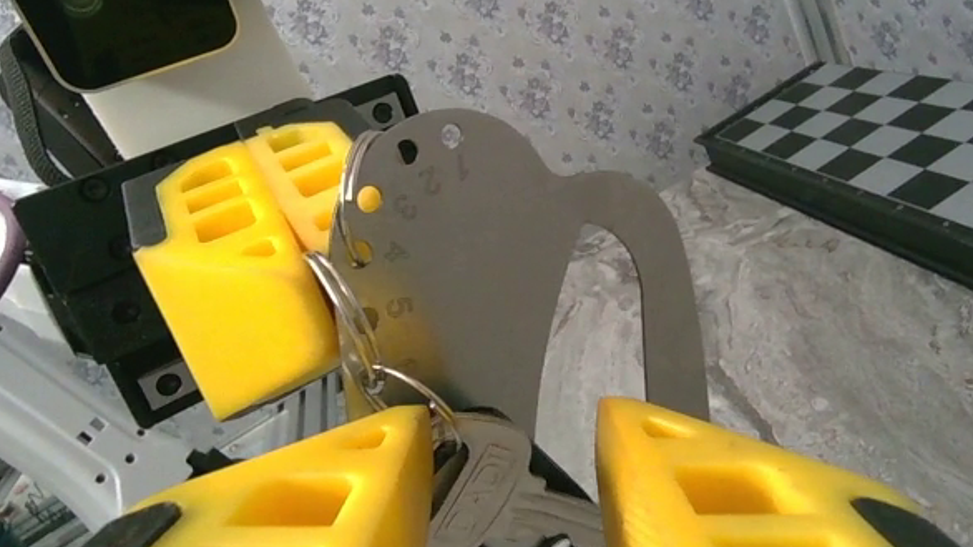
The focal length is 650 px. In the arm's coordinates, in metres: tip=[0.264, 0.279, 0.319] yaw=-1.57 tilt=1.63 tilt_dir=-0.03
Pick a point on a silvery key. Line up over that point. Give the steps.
Silvery key: at (513, 502)
Going straight down, the gripper lands: below the image
Gap right in the image ≈ -0.013 m
Gap up in the image ≈ 0.014 m
Image right, in the arm's axes = (cos(yaw), sin(yaw)) = (cos(-1.57), sin(-1.57)) = (0.001, -1.000)
Image up, in the arm's axes = (-sin(yaw), cos(yaw)) = (1.000, 0.001)
Move = gap right * image right + gap up * image up = -0.013 * (0.001, -1.000) + 0.014 * (1.000, 0.001) = (0.014, 0.013) m
Target = tip + move = (0.264, 0.279) + (0.014, 0.013) = (0.278, 0.292) m
Distance to move = sqrt(0.014^2 + 0.013^2) = 0.019 m
Lined up before the move (within 0.02 m)? 0.019 < 0.02, so yes
